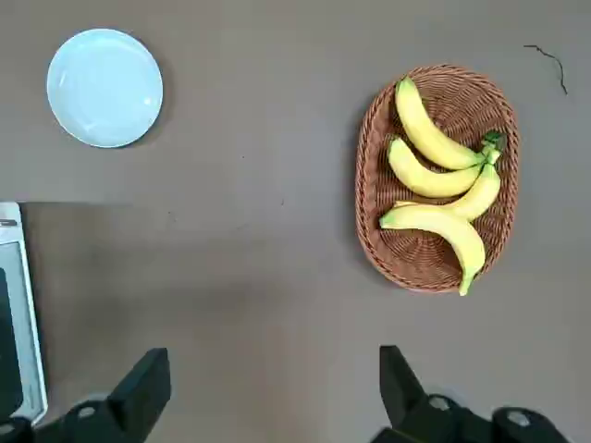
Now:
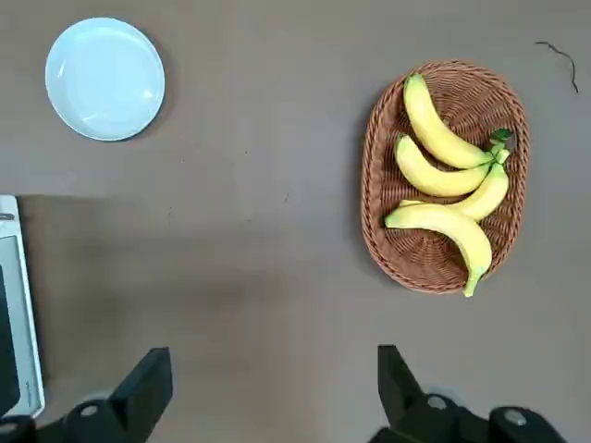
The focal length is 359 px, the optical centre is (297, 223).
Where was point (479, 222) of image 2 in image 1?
[472, 222]
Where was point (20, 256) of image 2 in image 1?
[23, 262]
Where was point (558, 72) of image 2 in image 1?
[546, 74]
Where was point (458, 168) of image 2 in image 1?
[450, 169]
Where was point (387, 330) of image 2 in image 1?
[386, 331]
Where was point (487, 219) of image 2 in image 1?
[480, 219]
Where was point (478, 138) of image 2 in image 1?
[470, 139]
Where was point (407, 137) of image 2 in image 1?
[399, 139]
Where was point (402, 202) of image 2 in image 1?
[396, 203]
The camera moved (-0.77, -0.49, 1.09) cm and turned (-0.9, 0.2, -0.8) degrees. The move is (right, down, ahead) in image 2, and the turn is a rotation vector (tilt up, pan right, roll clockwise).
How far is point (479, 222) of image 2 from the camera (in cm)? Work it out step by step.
In image 1: (472, 222)
Lens distortion: small
Corrected for the turn = (472, 222) rotated by (0.9, -0.2, 0.8) degrees = (471, 219)
Shift in x = 471 - 479 = -8 px, too small to triangulate
Depth by eye: about 57.0 cm
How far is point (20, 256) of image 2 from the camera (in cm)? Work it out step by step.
In image 1: (23, 262)
Lens distortion: small
Corrected for the turn = (23, 262) rotated by (0.9, -0.2, 0.8) degrees = (21, 253)
Shift in y = 253 - 256 = -3 px, too small to triangulate
Depth by eye: about 57.0 cm
